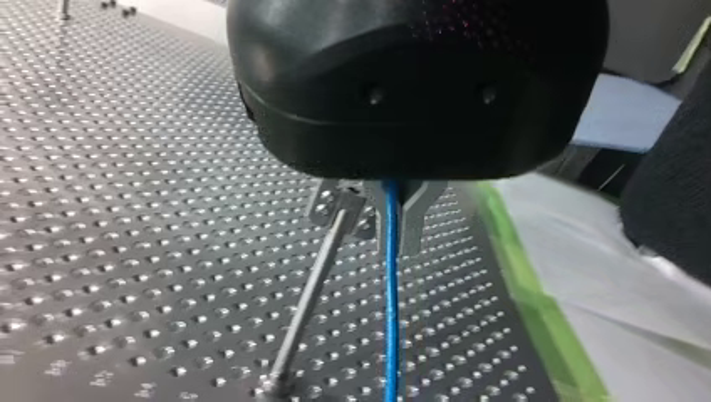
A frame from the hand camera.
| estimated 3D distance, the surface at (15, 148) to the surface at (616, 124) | 89 cm. |
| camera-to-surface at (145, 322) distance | 27 cm. |
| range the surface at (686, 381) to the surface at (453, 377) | 25 cm. |
